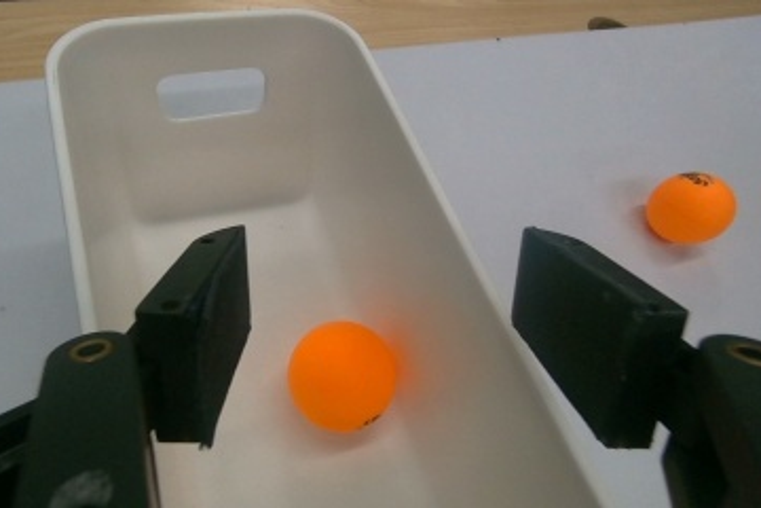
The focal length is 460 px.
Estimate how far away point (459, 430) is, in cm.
14.7
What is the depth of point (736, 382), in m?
0.060
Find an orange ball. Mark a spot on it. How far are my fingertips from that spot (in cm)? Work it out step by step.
Where the fingertips would meet: at (377, 262), depth: about 11.2 cm
Orange ball: at (343, 373), depth: about 17.0 cm
Ahead = object depth - fingertip depth = 17.0 - 11.2 = 5.8 cm
Right of the fingertips: about -0.7 cm
Down from the fingertips: about 4.2 cm
Straight-line distance = sqrt(ahead^2 + right^2 + down^2) = sqrt(5.8^2 + (-0.7)^2 + 4.2^2) = 7.2 cm
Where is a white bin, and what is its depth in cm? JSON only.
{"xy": [301, 166], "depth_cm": 21.7}
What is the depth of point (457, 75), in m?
0.312
